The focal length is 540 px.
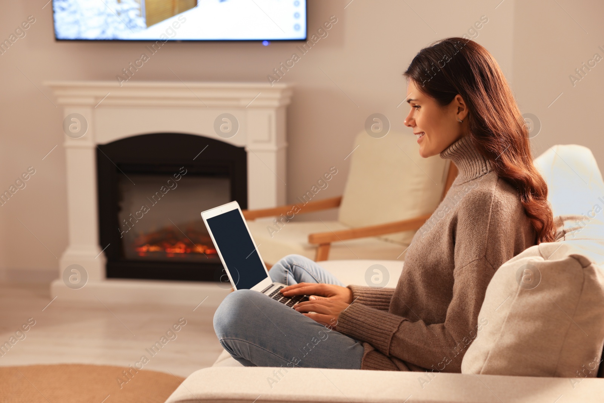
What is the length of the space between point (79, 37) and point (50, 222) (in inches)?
46.2

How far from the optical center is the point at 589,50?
2641 millimetres

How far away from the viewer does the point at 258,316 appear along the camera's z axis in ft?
3.62

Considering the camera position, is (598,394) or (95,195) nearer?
(598,394)

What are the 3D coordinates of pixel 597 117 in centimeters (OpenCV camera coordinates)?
(145, -41, 264)

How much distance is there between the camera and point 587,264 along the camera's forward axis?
80 cm

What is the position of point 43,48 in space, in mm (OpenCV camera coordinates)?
(-1572, -933, 3271)

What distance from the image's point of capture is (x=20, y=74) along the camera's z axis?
330 centimetres

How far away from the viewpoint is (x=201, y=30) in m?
3.09

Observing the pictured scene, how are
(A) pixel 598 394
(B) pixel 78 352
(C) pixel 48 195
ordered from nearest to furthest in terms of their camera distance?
(A) pixel 598 394 → (B) pixel 78 352 → (C) pixel 48 195

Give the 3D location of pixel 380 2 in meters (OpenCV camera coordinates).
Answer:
(0.44, -1.12, 3.04)

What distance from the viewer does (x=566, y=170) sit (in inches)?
58.2

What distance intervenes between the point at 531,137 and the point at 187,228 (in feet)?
6.67

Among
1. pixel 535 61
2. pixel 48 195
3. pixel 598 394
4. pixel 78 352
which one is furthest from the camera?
pixel 48 195

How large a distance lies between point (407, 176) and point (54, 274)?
92.1 inches

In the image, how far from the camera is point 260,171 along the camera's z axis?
118 inches

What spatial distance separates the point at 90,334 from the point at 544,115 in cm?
255

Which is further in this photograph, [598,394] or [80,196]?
[80,196]

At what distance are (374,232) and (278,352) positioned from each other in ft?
4.28

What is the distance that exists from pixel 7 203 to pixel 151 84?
135 centimetres

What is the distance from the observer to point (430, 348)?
3.45 ft

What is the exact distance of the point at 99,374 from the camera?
7.05 ft

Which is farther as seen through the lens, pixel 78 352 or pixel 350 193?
pixel 350 193
